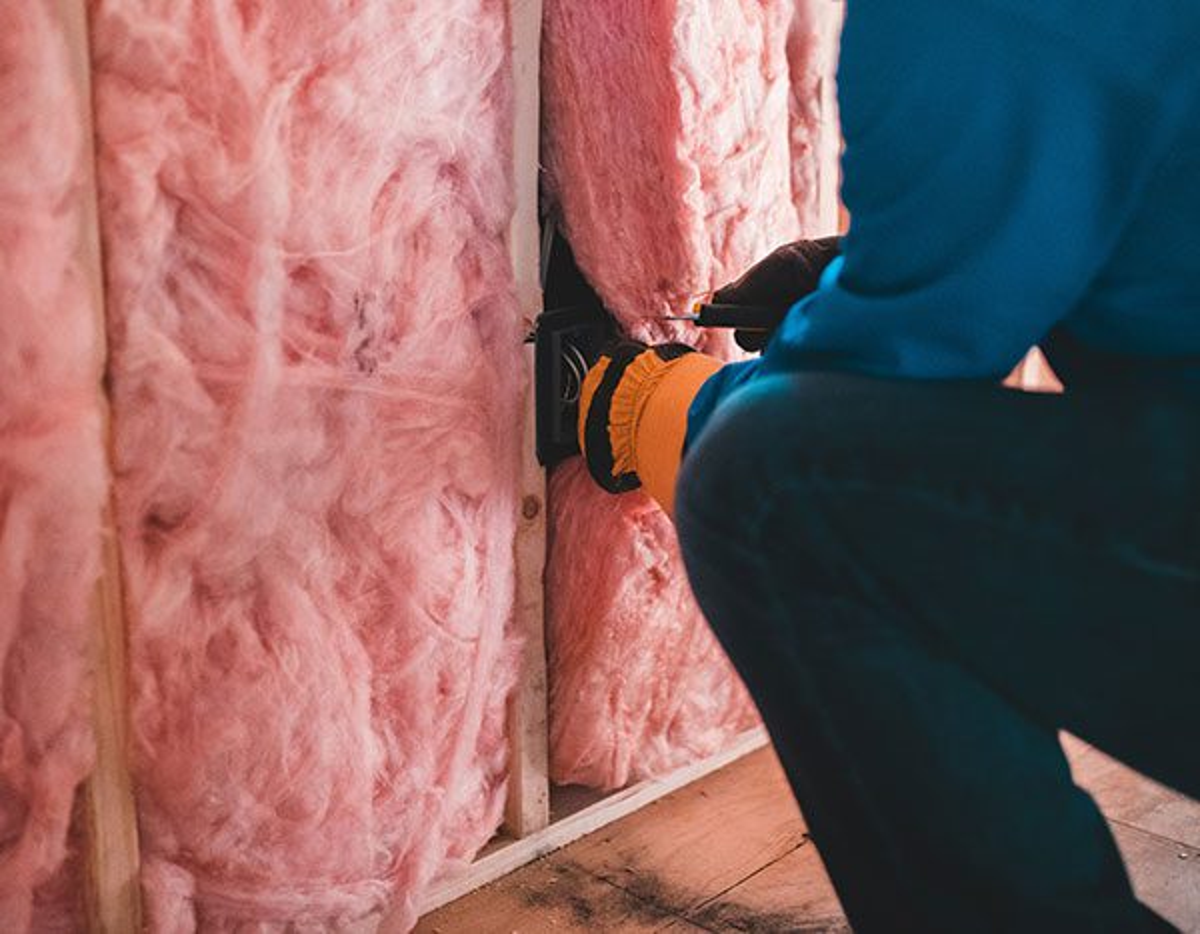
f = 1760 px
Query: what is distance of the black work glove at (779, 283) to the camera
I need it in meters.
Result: 1.24
